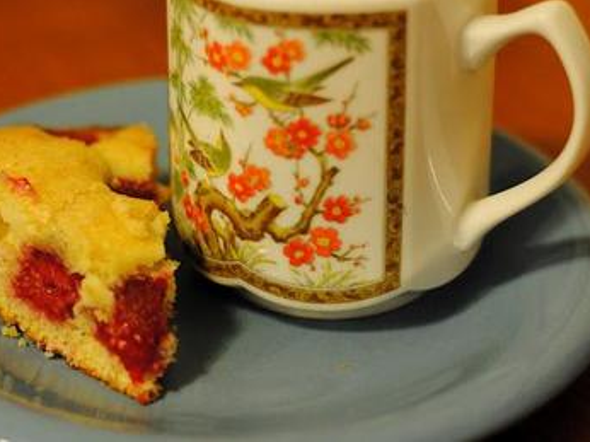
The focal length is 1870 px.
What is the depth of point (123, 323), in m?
0.469
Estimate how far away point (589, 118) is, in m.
0.462
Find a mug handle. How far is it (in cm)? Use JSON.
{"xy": [584, 104], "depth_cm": 46.0}
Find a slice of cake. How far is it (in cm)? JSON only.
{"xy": [48, 239], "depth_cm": 48.0}
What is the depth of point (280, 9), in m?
0.448
